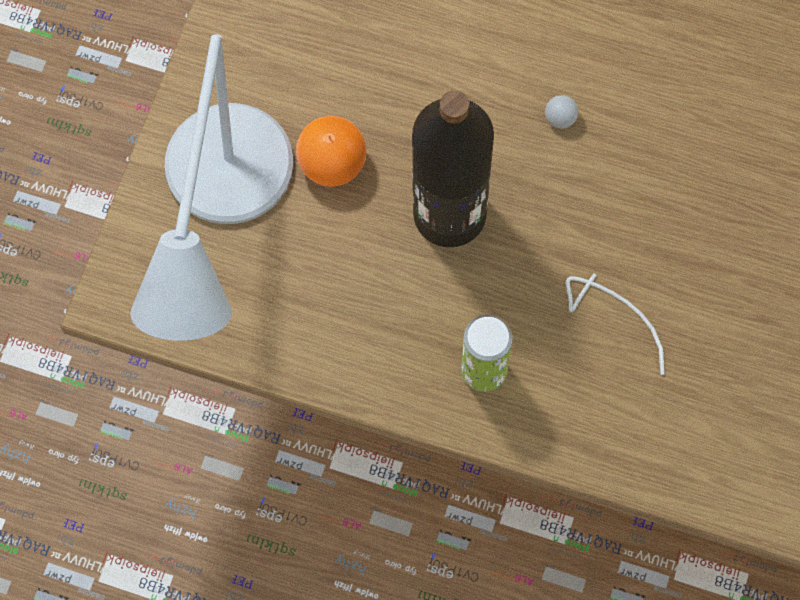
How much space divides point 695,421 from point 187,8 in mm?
1302

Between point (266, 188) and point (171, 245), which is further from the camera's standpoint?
point (266, 188)

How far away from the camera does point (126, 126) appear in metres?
2.907

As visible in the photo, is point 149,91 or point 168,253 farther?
point 149,91

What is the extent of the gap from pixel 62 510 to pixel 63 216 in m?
0.476

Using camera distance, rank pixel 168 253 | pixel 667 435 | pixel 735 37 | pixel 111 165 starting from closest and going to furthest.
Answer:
pixel 168 253
pixel 667 435
pixel 735 37
pixel 111 165

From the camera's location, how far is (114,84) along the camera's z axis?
2931mm

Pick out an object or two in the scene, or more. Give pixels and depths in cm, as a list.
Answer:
- bottle (451,169): 191.0 cm
- ball (561,111): 214.6 cm

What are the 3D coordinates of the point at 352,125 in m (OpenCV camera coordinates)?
(-0.056, -0.206, 2.119)

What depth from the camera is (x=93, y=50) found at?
2.951m

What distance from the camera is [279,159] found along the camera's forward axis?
7.061 ft

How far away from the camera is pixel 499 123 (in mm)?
2184

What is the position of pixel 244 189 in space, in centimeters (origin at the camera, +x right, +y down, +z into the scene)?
(-18.5, -13.2, 214.1)

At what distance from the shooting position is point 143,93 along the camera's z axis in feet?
9.597

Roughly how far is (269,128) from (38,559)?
2.879 ft

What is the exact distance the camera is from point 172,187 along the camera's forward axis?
2145 millimetres

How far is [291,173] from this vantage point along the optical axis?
215.3 centimetres

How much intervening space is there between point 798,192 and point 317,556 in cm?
95.1
